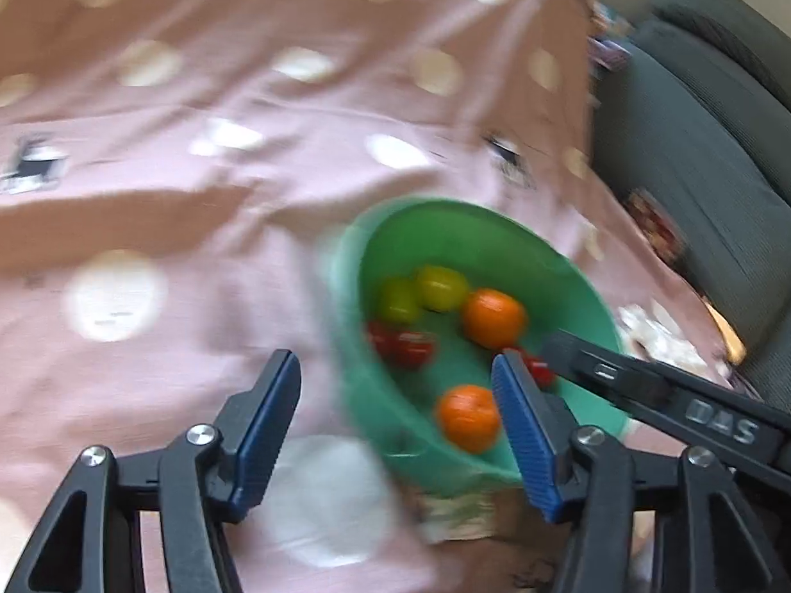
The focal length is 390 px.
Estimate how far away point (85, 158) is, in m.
0.255
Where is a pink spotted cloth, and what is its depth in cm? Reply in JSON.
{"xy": [199, 98], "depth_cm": 35.6}
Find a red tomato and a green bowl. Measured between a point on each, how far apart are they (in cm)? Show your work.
Red tomato: pixel (416, 347), depth ≈ 24.4 cm
Green bowl: pixel (398, 237), depth ≈ 26.6 cm
Gap in the image plane ≈ 7.2 cm
Depth gap = 26.6 - 24.4 = 2.2 cm
Distance = √(gap in the image plane² + depth gap²) = √(7.2² + 2.2²) = 7.5 cm
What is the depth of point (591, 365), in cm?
13.7
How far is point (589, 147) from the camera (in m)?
0.664
